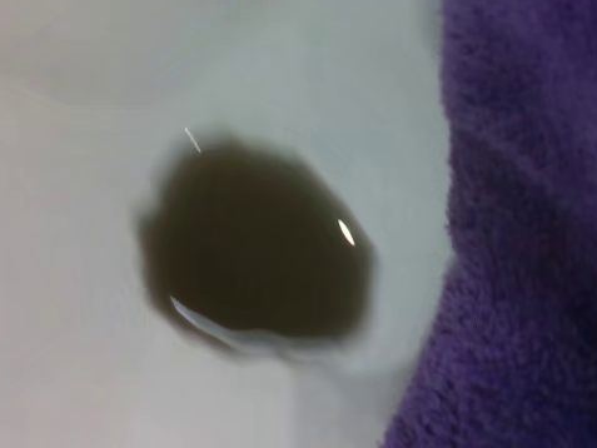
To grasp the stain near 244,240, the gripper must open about 1.6 inches.
